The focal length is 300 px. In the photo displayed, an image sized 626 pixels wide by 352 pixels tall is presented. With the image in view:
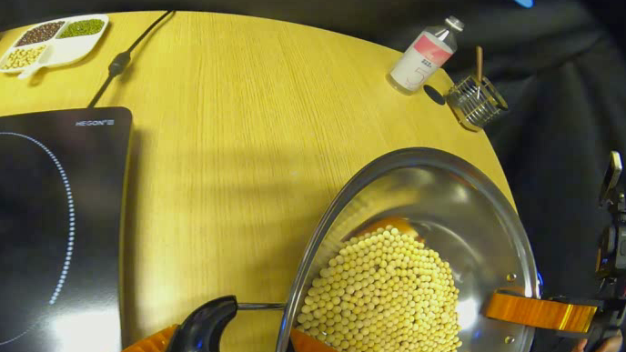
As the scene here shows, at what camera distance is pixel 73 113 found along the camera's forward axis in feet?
0.595

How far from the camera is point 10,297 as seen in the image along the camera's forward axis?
0.095 metres

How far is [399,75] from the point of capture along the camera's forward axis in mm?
458

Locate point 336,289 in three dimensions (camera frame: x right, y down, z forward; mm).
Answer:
(20, 87, 188)

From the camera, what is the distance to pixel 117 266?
0.483 feet

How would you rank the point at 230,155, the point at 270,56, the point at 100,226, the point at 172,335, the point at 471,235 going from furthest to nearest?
the point at 270,56 → the point at 230,155 → the point at 471,235 → the point at 100,226 → the point at 172,335

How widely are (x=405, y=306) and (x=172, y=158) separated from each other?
0.254m

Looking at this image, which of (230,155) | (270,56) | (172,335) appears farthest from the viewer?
(270,56)

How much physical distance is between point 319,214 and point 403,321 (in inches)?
5.56

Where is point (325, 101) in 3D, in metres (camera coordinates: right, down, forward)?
(0.021, -0.112, 0.379)

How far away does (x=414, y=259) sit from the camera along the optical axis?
227 mm

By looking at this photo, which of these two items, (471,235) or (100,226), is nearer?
(100,226)

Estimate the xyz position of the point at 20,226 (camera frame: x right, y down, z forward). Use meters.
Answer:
(-0.199, 0.032, 0.122)

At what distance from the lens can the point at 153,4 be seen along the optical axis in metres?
0.344

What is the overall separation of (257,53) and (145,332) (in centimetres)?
40.9

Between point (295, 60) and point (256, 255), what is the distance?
32.3 centimetres

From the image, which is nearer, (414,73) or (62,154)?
(62,154)

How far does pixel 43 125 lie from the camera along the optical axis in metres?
0.163

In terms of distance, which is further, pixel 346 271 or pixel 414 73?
pixel 414 73

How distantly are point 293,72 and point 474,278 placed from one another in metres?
0.357

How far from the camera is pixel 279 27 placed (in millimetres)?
445

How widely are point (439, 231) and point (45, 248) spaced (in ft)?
1.017

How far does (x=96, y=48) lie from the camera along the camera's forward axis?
0.283 meters
